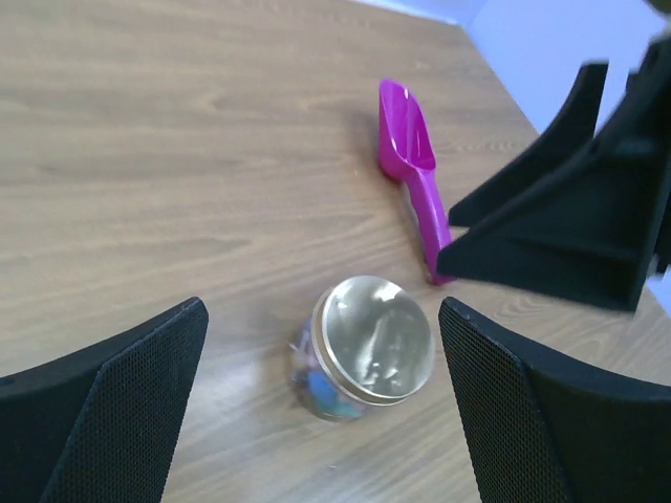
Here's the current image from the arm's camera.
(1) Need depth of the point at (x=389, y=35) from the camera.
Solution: 24.5 inches
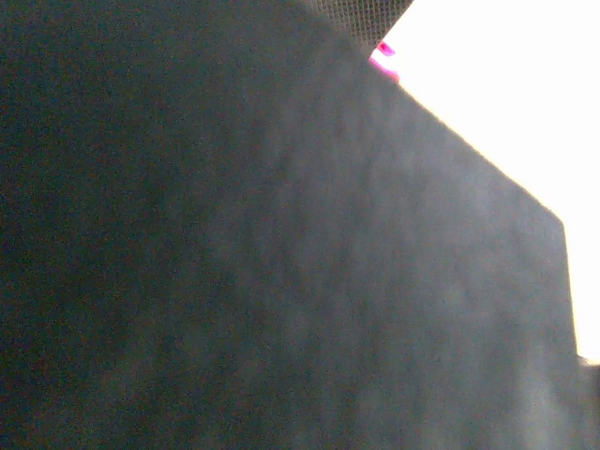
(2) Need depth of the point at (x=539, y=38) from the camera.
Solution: 9.7 inches
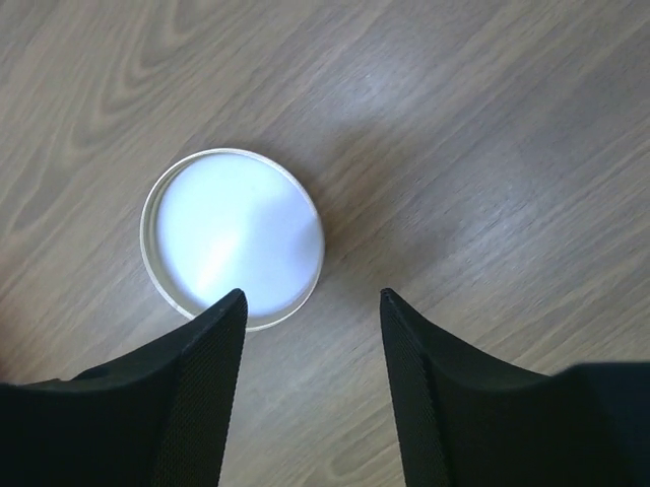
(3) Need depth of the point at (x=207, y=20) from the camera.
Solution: 6.6 inches
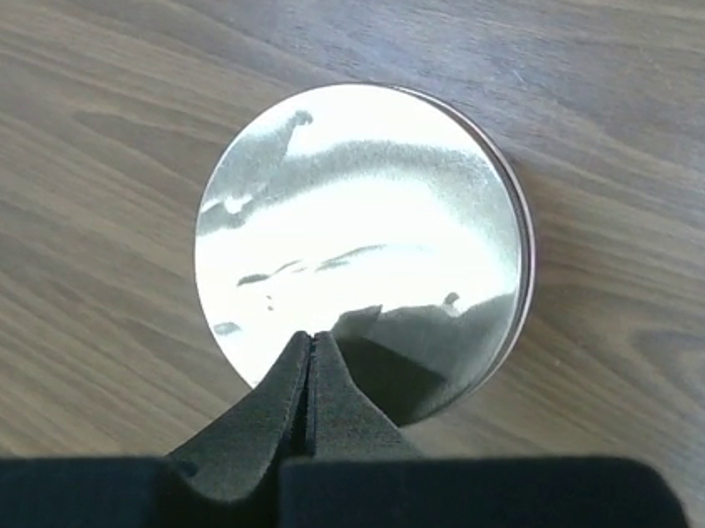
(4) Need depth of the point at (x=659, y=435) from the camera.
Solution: 7.7 inches
